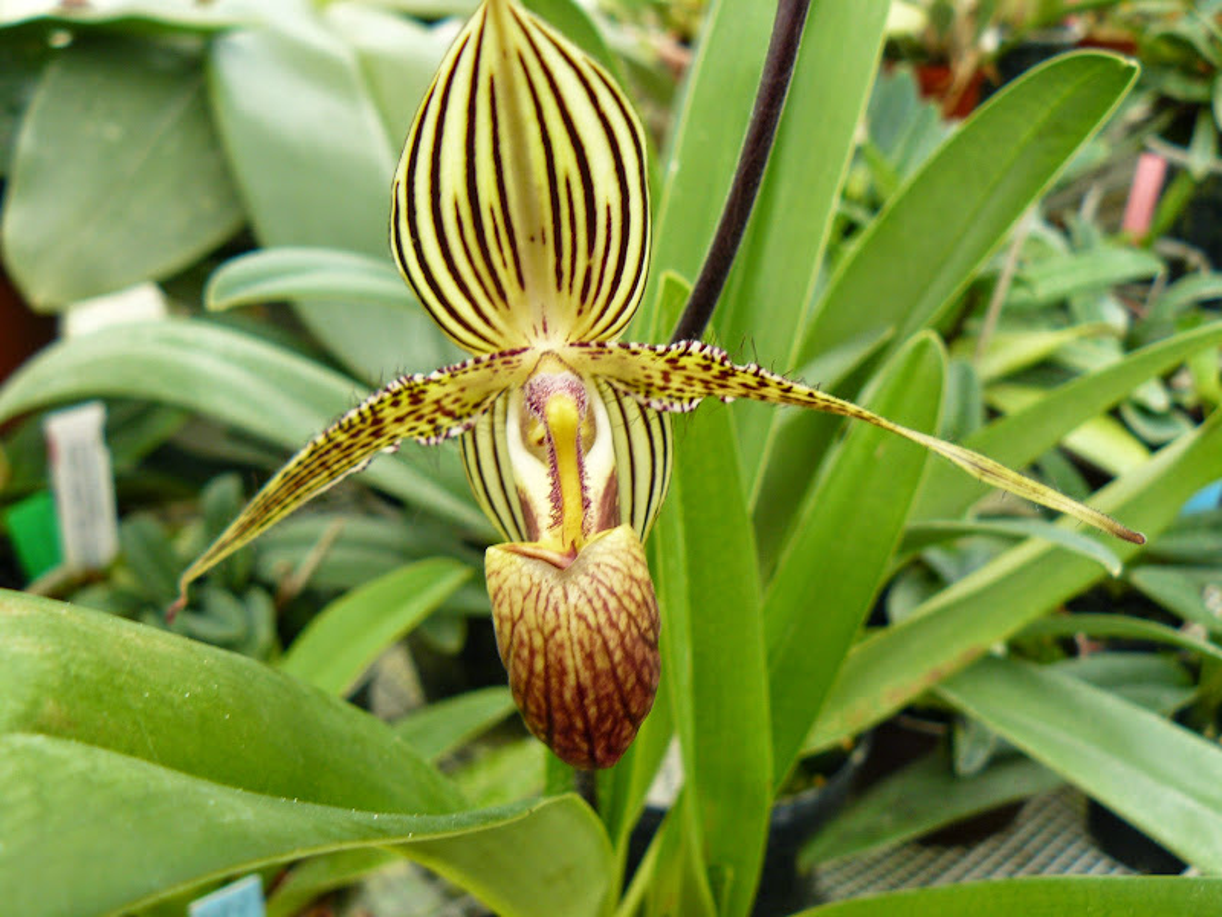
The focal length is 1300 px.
**Question:** How wide is the white plant tag at [83, 486] from the gripper's point of view (centimeters)? Return JSON.
**Answer:** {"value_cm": 2.0}

**Question:** Checking: how far is the white plant tag at [83, 486] from my camera right now (centimeters)? Return JSON.
**Answer:** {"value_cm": 43.0}

